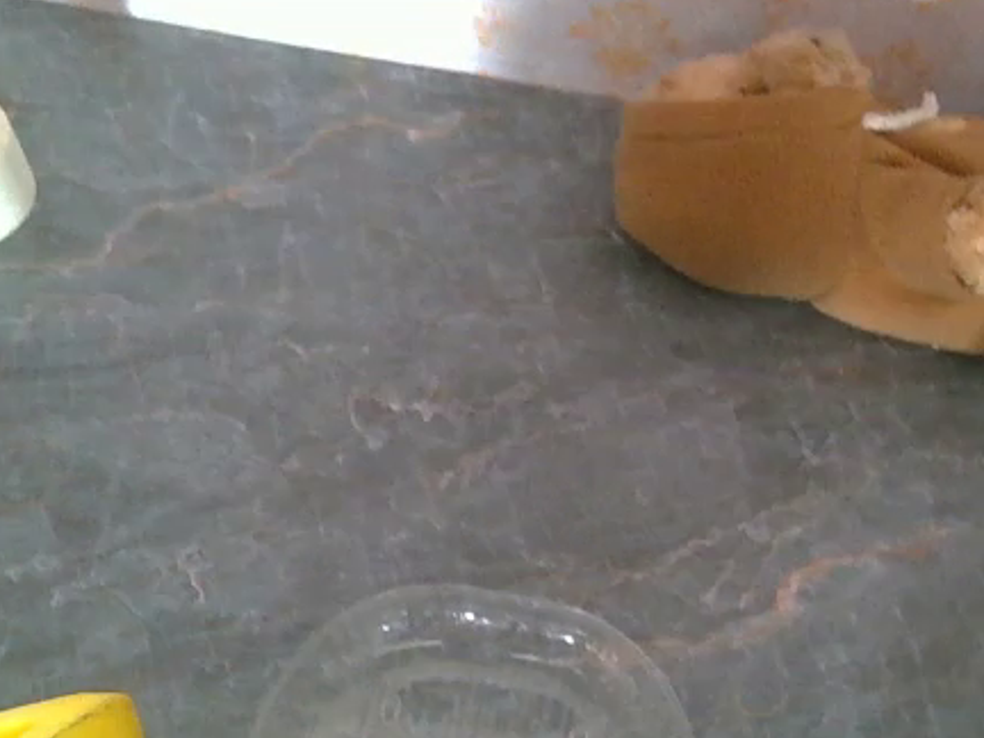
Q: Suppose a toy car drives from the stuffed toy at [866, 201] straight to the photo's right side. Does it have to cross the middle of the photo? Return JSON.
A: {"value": "no"}
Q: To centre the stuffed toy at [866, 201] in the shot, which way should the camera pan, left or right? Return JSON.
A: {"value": "right"}
